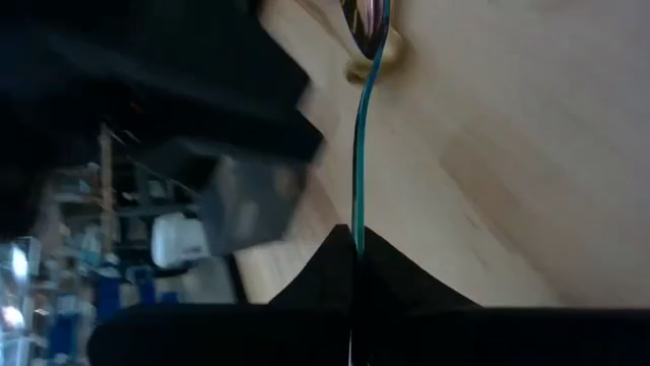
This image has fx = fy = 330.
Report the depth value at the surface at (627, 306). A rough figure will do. Around 0.14m.
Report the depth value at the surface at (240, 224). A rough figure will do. Around 0.34m.
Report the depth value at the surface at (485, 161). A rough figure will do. Around 0.19m.
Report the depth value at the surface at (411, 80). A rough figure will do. Around 0.23m.
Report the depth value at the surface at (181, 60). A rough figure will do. Around 0.09m.
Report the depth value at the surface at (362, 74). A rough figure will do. Around 0.25m.
